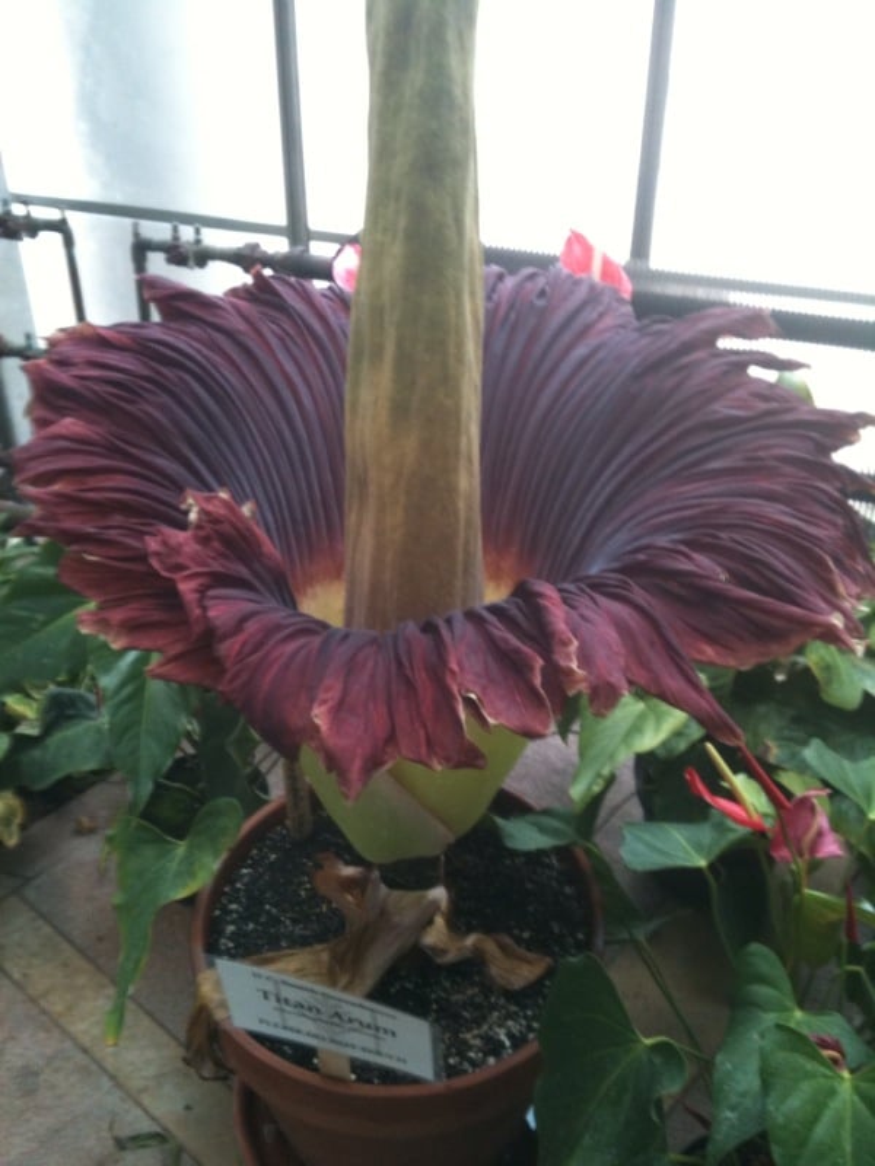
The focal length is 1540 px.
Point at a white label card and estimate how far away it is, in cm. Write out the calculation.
Position in the image: (328, 1019)
Edge pixels: (220, 978), (439, 1057)
Span in pixels = √((439 − 220)² + (1057 − 978)²) = 233 px
Physical span ≈ 20.0 cm
Depth = focal length × physical span / span in pixels = 1540 × 20.0 / 233 = 132.2 cm
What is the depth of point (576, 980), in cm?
135.0
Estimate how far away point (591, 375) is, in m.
1.38
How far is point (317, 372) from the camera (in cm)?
141.6
